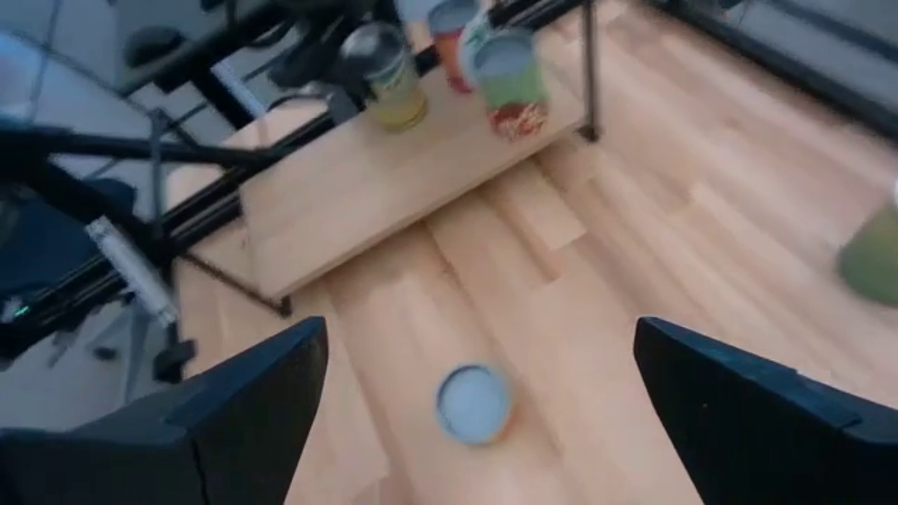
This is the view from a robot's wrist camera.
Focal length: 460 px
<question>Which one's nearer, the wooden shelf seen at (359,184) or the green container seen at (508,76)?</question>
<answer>The green container.</answer>
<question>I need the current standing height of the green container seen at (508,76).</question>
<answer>12.6 centimeters.</answer>
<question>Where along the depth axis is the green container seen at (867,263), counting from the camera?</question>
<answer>33.1 centimeters.</answer>
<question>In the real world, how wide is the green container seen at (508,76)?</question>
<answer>6.0 centimeters.</answer>
